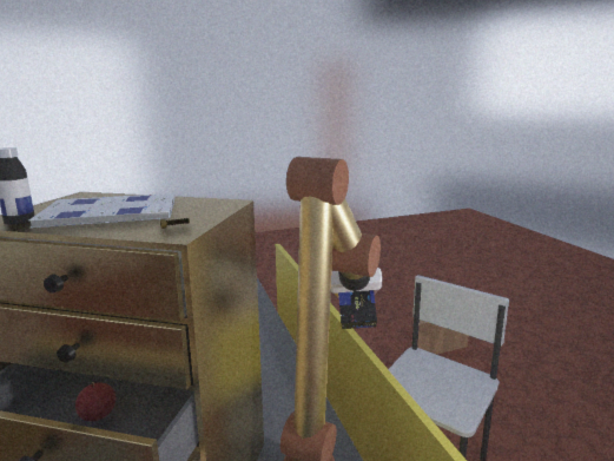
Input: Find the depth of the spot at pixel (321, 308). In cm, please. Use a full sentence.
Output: Looking through the camera, the spot at pixel (321, 308) is about 80.7cm away.
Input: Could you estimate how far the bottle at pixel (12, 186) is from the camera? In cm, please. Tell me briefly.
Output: The depth of the bottle at pixel (12, 186) is 67.8cm.
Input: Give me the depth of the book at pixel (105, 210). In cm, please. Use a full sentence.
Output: In camera coordinates, the book at pixel (105, 210) has a depth of 72.6cm.
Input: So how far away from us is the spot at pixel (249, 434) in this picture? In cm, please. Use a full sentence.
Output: The range from the camera to the spot at pixel (249, 434) is 90.6cm.
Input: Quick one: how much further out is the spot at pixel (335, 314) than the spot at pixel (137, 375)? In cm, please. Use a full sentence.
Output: The spot at pixel (335, 314) is more remote from the camera than the spot at pixel (137, 375) by 62.9cm.
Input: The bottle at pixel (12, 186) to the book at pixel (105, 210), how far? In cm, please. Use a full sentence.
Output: Measured in 3D, the distance from the bottle at pixel (12, 186) to the book at pixel (105, 210) is 13.8cm.
